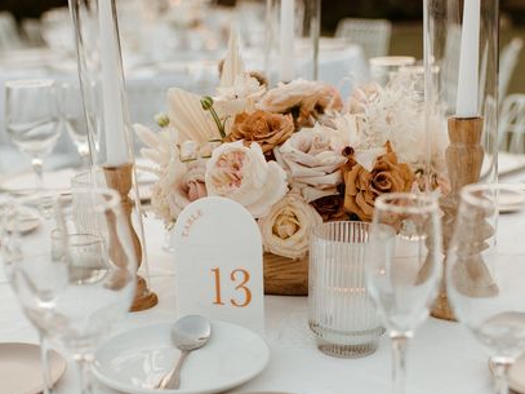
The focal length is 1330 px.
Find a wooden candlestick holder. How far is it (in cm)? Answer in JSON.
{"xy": [459, 176], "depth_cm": 122.4}
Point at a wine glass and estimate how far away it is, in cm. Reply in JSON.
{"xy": [79, 305], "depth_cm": 99.7}
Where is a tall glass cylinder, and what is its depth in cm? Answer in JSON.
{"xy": [446, 66], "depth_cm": 124.7}
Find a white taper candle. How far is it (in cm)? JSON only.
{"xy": [470, 23], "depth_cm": 118.7}
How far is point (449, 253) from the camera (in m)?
0.972
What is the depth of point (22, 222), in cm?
98.1
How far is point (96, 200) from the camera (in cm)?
99.7
